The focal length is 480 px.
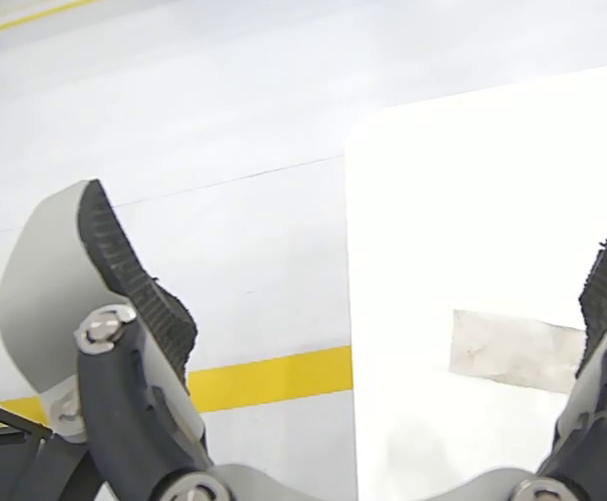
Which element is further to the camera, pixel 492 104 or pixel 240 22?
pixel 240 22

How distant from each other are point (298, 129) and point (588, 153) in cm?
128.9

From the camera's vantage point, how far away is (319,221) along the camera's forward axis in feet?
4.50

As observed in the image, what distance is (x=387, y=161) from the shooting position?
449mm

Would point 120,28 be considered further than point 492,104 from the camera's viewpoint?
Yes

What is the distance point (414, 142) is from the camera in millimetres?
451

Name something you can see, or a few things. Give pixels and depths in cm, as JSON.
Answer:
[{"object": "tape strip", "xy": [513, 344], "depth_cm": 32.5}]

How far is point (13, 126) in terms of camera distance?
2151mm

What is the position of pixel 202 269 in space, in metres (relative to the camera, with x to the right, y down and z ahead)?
(-0.283, 0.053, 1.411)

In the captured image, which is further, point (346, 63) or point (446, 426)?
point (346, 63)

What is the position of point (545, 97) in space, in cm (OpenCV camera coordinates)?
(23.7, -14.9, 43.1)

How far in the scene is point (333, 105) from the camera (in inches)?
63.69

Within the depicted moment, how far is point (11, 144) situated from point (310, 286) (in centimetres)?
156.7

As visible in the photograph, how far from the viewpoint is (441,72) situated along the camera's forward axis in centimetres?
154.8

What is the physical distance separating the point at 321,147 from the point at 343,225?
0.32m

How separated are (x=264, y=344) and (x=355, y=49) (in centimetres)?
116.3

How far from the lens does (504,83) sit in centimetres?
144.0

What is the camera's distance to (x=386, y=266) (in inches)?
15.28
